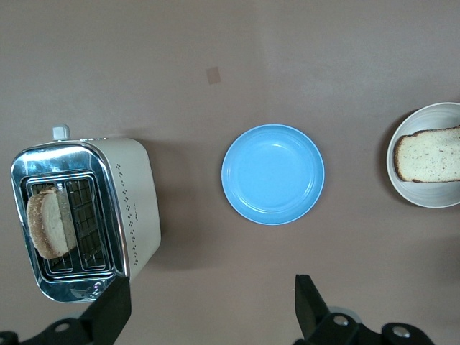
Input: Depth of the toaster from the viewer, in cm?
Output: 39.7cm from the camera.
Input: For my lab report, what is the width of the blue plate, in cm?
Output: I'd put it at 20.0cm.
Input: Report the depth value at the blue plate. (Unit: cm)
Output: About 55.3cm from the camera.
